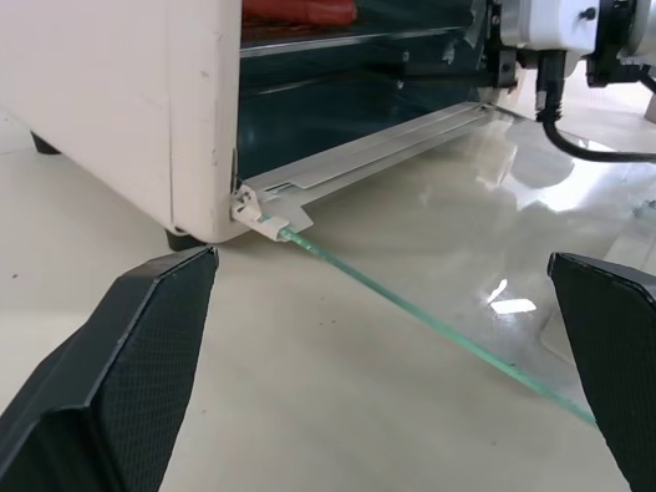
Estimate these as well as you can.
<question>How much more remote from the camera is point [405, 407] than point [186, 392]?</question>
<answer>Approximately 3.2 inches.</answer>
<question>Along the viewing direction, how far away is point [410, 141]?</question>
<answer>Approximately 9.5 inches.</answer>
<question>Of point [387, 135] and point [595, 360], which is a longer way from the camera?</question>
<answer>Point [387, 135].</answer>
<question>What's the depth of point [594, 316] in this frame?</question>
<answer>Approximately 3.3 inches.</answer>
